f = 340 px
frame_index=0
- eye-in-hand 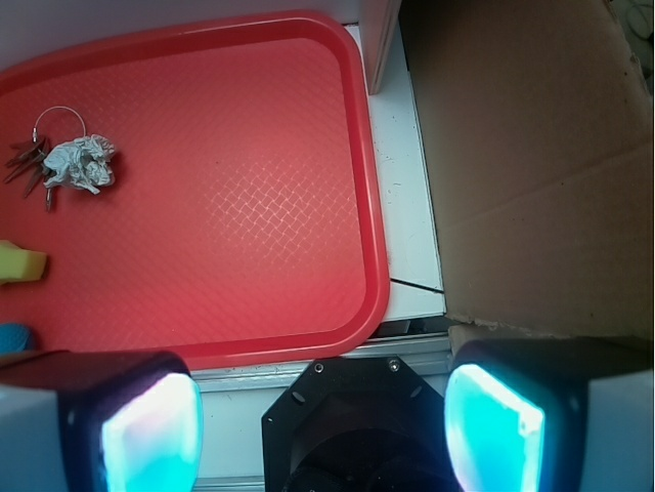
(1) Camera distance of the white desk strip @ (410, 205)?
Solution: 0.305m
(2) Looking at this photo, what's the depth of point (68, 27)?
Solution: 0.285m
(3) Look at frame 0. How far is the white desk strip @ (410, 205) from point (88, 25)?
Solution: 0.343m
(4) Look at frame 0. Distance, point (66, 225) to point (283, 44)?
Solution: 0.271m
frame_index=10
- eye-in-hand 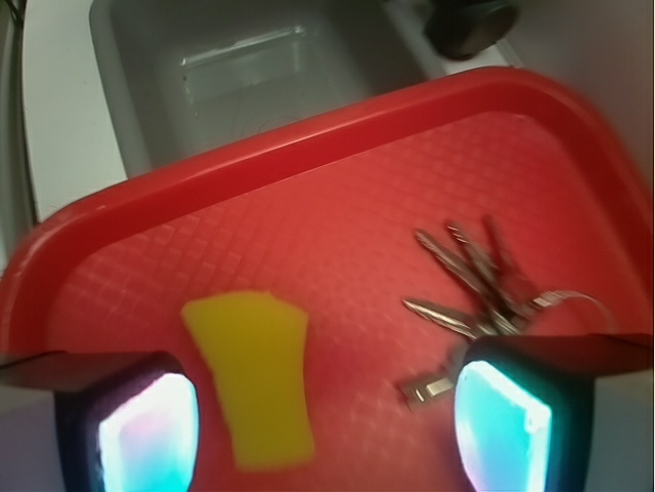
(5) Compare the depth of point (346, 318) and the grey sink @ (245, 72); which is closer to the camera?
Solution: point (346, 318)
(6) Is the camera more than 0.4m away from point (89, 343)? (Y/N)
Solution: N
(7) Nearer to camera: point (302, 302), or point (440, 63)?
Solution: point (302, 302)
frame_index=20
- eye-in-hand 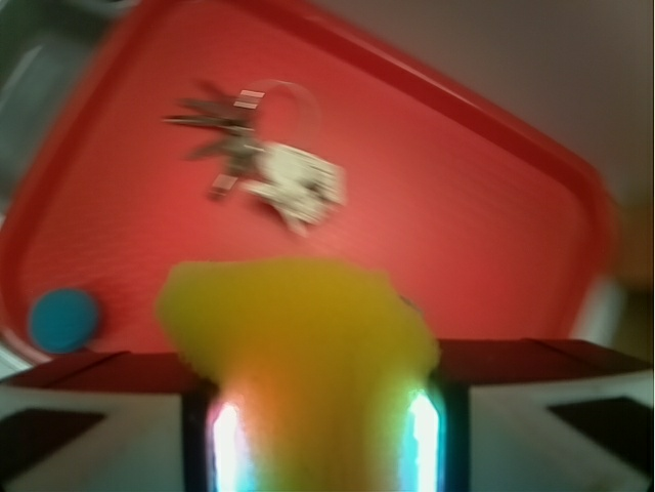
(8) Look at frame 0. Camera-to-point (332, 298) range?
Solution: 0.302m
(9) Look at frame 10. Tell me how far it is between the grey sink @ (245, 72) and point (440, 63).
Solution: 0.135m
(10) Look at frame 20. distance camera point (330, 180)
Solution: 0.270m
